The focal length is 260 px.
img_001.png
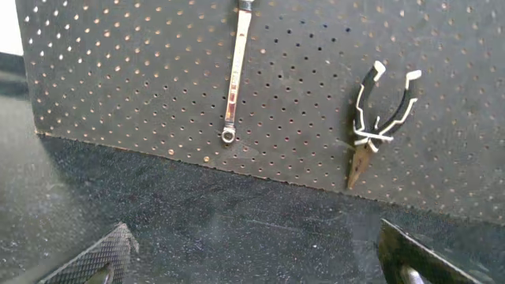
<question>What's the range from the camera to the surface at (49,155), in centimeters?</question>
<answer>34.0 centimeters</answer>
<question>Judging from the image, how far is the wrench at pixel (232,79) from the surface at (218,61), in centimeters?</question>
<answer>2.8 centimeters</answer>
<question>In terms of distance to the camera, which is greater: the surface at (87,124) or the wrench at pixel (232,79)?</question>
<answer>the surface at (87,124)</answer>
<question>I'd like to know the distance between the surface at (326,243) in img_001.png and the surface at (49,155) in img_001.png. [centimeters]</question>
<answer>37.1 centimeters</answer>
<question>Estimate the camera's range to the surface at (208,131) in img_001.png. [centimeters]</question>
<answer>34.9 centimeters</answer>
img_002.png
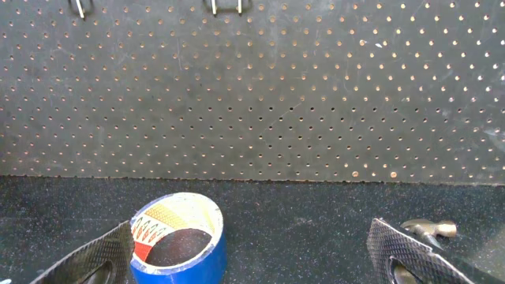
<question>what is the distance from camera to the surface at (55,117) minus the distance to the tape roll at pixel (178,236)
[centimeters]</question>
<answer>6.9 centimeters</answer>
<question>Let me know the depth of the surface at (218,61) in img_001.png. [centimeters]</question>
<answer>31.3 centimeters</answer>
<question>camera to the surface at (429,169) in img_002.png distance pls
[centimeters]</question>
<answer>34.5 centimeters</answer>
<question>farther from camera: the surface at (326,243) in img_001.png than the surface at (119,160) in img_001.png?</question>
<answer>no</answer>
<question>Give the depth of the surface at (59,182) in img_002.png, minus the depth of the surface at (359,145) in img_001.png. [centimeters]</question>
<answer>6.0 centimeters</answer>
